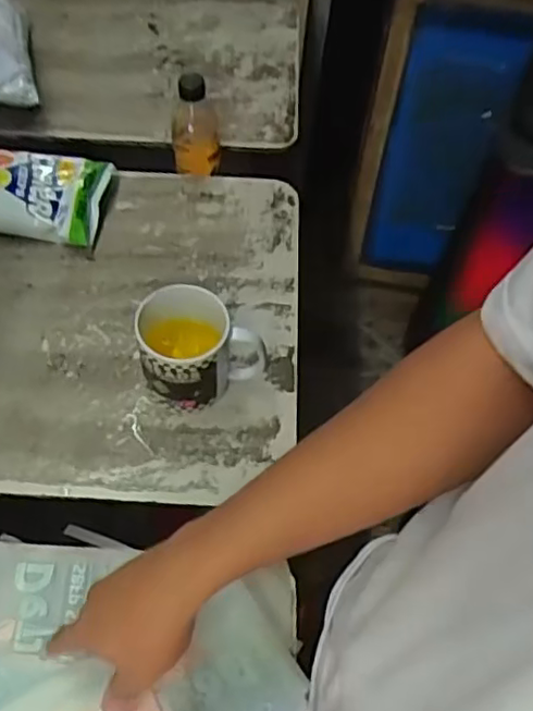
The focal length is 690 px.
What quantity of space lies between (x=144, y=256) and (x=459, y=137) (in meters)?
1.034

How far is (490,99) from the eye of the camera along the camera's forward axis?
1481 millimetres

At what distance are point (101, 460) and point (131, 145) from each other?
1.363 feet

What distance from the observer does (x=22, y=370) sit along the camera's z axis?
0.684 meters

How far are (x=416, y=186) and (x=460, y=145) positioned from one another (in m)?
0.130

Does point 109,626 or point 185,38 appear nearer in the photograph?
point 109,626

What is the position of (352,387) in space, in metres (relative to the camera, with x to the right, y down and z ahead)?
(0.203, 0.076, 1.650)

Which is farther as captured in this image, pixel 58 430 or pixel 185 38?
pixel 185 38

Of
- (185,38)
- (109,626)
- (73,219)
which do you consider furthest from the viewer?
(185,38)

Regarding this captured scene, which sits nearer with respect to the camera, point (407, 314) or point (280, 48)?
point (280, 48)

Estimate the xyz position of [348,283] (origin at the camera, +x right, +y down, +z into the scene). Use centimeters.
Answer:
(20.0, -17.3, 173.5)

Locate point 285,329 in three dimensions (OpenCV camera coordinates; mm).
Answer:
(19, -26, 730)

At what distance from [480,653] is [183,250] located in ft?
1.921

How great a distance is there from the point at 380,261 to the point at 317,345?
269 mm

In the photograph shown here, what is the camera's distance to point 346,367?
5.471 feet

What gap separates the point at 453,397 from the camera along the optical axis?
1.209 ft

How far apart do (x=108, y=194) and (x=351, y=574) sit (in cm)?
50.6

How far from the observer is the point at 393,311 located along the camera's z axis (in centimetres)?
178.4

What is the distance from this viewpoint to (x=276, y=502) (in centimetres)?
39.9

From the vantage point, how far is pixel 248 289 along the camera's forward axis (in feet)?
2.454

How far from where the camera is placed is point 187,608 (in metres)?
0.411

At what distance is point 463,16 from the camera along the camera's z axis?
58.63 inches

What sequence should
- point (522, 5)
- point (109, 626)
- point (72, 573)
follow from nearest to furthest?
point (109, 626), point (72, 573), point (522, 5)
